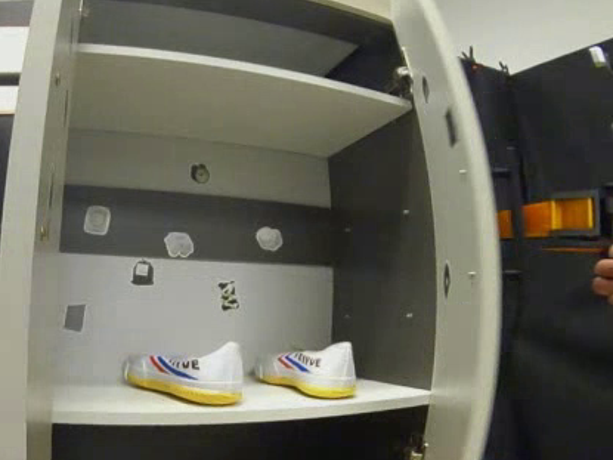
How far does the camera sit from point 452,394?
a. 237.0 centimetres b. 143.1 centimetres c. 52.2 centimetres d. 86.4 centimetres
c. 52.2 centimetres
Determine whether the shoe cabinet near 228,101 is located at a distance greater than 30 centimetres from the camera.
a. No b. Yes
b. Yes
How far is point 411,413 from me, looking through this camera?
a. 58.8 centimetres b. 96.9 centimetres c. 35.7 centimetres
a. 58.8 centimetres
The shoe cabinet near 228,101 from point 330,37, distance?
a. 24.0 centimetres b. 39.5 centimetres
a. 24.0 centimetres
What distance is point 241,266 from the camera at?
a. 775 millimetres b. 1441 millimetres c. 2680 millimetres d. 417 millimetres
a. 775 millimetres
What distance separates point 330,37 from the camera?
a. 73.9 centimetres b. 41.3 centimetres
a. 73.9 centimetres
